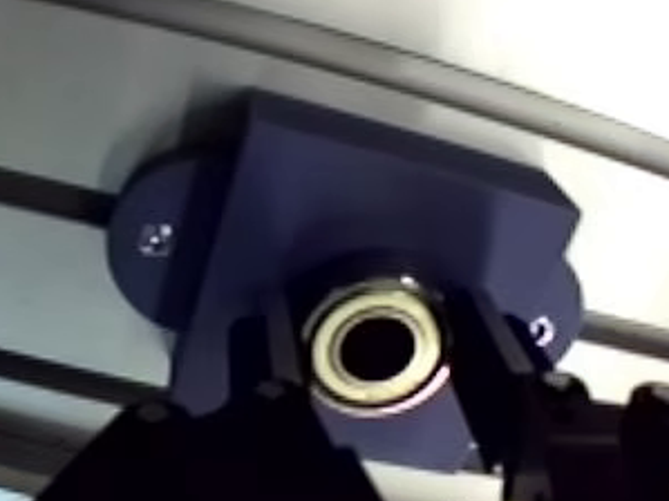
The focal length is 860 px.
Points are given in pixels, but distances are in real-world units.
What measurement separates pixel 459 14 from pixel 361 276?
62 mm

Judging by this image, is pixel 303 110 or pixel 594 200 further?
pixel 594 200

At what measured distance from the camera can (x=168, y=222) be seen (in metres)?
0.19

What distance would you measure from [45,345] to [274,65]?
91 mm

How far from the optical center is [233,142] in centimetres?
18.7

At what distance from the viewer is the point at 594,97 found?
0.642 ft

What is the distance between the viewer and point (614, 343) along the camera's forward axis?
23.3 centimetres

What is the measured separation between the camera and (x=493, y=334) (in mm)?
160

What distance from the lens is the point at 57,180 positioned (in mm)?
195

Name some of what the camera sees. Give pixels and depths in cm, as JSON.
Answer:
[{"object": "bearing", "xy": [383, 305], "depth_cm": 17.4}, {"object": "housing", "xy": [390, 206], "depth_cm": 17.6}]

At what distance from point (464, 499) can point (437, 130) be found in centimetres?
11.5

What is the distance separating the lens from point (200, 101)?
0.610 feet

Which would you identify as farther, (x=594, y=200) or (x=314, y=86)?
(x=594, y=200)

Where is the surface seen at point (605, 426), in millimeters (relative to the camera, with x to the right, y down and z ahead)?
(43, 27, 129)

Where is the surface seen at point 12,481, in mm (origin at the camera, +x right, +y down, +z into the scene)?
(-86, 63, 214)

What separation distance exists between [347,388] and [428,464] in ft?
0.14

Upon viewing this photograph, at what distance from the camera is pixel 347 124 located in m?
0.18

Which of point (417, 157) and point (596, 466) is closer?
point (596, 466)
